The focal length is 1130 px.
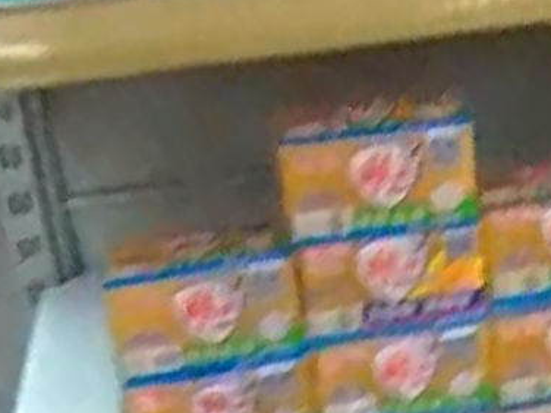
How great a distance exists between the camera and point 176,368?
0.67 metres

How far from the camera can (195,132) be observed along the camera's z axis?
95.6 centimetres

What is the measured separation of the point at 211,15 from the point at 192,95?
36.5 cm

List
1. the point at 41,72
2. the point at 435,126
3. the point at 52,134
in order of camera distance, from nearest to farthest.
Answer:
1. the point at 41,72
2. the point at 435,126
3. the point at 52,134

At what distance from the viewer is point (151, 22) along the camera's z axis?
569 mm

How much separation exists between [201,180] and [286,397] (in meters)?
0.35

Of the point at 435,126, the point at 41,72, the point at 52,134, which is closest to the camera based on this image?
the point at 41,72

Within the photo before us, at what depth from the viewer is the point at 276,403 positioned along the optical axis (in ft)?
2.23

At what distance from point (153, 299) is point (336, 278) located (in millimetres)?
106

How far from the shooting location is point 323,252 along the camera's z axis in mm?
644

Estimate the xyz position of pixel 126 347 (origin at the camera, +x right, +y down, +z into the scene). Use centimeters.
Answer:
(-8.6, 8.2, 66.8)

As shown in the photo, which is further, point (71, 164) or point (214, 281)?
point (71, 164)

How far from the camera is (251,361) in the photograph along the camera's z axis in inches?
26.25

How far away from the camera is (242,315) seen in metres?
0.66

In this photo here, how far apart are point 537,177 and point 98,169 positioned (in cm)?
40.1

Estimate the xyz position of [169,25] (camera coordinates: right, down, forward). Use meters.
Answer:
(-0.053, -0.091, 0.568)

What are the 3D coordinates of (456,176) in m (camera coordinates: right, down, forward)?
(0.103, -0.017, 0.634)

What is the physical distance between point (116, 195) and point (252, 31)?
1.394 feet

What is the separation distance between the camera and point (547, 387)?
69.1cm

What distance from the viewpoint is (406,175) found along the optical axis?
2.071ft

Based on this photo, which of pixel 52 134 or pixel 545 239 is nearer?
pixel 545 239

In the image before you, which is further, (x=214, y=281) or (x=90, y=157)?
(x=90, y=157)

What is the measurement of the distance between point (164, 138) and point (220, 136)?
0.05 metres
